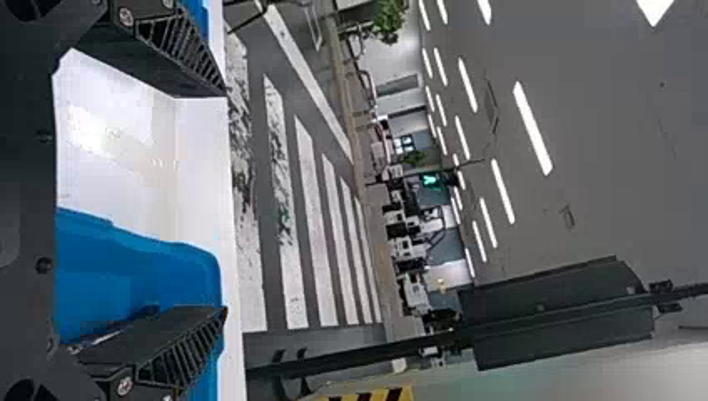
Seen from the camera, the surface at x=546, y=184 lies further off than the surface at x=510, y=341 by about 3.03 meters.
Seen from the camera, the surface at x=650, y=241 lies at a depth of 2.73 meters.
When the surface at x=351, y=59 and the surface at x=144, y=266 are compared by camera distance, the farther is the surface at x=351, y=59.
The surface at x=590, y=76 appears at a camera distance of 3.01 meters.
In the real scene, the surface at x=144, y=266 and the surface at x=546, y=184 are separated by 4.88 meters, point to point.
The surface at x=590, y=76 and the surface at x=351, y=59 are 5.23 meters apart.
